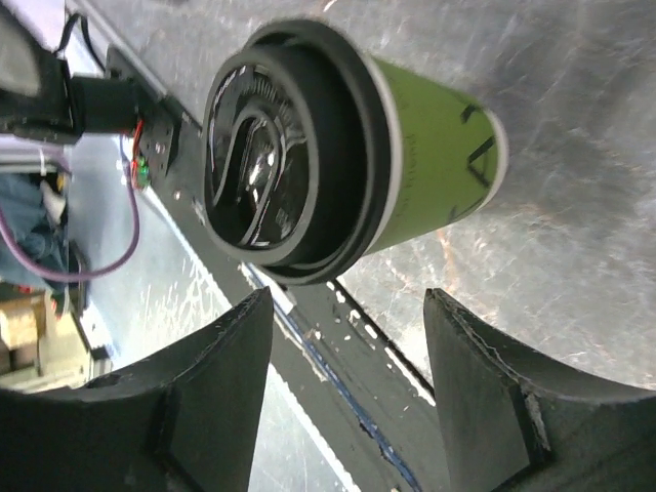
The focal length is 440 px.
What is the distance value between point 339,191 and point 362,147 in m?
0.014

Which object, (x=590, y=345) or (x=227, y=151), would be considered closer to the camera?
(x=227, y=151)

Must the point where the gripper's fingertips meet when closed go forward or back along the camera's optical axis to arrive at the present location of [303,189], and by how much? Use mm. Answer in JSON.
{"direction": "back", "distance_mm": 24}

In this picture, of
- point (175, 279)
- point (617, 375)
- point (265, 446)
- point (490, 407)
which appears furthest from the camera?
point (175, 279)

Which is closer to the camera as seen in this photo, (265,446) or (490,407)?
(490,407)

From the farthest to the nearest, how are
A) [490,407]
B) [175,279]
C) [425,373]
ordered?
[175,279] → [425,373] → [490,407]

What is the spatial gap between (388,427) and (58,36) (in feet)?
2.479

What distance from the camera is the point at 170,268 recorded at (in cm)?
52.6

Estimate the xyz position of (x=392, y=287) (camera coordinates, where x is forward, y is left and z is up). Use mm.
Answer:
(277, -41, -26)

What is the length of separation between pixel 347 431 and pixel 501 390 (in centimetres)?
27.7

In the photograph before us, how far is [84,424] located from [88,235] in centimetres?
80.3

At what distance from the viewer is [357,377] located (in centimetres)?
31.2

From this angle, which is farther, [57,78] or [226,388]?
[57,78]

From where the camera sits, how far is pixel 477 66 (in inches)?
8.43

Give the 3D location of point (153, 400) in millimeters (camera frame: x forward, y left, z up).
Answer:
(62, 24, -21)

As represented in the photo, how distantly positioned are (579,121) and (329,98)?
0.410ft

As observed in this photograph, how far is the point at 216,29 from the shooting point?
1.259 feet

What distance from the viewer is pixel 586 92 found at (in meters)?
0.179

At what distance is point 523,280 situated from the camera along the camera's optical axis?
212 millimetres

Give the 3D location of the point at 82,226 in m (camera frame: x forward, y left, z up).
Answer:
(0.777, 0.418, 0.034)

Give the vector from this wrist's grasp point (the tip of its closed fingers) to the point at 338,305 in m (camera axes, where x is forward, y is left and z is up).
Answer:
(0.167, -0.001, -0.026)

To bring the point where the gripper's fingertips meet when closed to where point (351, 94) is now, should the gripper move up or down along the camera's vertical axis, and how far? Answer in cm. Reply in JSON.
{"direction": "up", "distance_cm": 5.9}

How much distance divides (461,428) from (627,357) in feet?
0.426

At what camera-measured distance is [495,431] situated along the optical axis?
0.074 meters

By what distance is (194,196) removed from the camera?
1.480ft

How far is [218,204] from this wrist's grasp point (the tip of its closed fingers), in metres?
0.056

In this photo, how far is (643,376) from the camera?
17.8 centimetres
